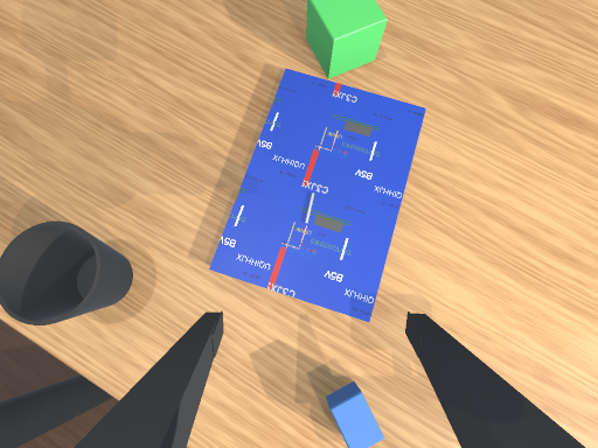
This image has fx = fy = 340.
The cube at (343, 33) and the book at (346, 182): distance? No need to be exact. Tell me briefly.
Taking depth into account, the cube at (343, 33) and the book at (346, 182) are 15 cm apart.
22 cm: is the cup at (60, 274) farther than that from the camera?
Yes.
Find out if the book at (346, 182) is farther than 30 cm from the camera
Yes.
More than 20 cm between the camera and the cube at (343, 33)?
Yes.
